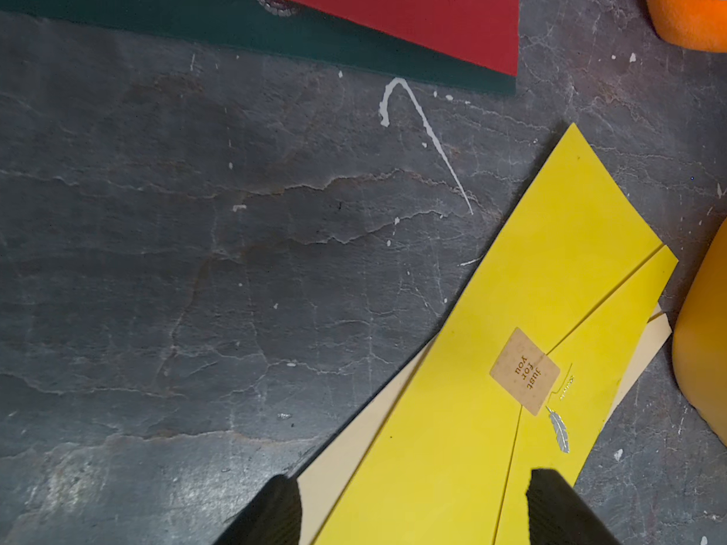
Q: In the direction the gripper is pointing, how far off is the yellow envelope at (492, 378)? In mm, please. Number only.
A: 88
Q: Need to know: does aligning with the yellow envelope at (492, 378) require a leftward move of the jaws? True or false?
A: False.
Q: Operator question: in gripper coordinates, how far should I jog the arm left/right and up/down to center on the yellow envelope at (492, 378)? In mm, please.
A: 39 right, then 40 down
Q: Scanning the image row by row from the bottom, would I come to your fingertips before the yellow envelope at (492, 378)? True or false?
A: True.
